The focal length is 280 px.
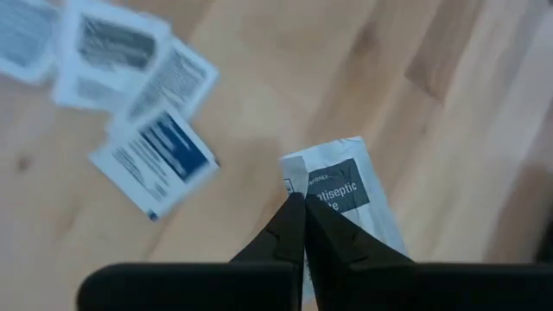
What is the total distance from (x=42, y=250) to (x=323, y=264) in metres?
0.151

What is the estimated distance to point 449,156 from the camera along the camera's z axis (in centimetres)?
20.8

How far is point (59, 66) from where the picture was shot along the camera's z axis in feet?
0.466

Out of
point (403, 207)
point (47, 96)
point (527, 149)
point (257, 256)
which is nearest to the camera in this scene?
point (257, 256)

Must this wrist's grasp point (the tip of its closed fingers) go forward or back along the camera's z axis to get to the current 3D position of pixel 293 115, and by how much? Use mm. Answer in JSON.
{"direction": "forward", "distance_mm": 66}

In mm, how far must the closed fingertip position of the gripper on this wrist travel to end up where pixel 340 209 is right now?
14

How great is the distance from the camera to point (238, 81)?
0.166 meters

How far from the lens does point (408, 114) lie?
0.197 metres

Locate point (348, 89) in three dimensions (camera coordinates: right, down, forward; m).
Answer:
(0.046, -0.045, 0.185)

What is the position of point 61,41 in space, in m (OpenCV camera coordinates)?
(-0.111, -0.059, 0.142)

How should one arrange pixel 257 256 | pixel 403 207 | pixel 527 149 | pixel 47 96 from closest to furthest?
pixel 257 256 → pixel 47 96 → pixel 403 207 → pixel 527 149

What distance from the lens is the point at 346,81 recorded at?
0.184 metres

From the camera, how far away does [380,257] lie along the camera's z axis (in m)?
0.060

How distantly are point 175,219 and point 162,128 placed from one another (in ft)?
0.171

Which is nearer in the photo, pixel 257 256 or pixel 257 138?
pixel 257 256

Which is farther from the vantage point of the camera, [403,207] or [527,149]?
[527,149]

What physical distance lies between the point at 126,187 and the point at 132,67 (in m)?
0.065

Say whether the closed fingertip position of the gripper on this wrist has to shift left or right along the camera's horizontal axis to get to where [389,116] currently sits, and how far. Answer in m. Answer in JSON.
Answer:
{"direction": "right", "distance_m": 0.066}

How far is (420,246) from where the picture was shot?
0.203 metres

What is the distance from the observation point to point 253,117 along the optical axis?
169mm

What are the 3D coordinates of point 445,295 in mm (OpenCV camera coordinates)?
(22, 18, 36)

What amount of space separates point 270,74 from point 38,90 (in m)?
0.122

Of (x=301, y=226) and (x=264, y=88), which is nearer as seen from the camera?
(x=301, y=226)

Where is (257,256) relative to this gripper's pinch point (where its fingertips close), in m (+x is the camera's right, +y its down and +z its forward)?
(-0.015, 0.003, -0.049)

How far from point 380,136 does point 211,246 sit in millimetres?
131

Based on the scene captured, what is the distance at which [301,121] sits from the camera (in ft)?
0.581

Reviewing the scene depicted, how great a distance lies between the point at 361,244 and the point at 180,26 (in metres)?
0.151
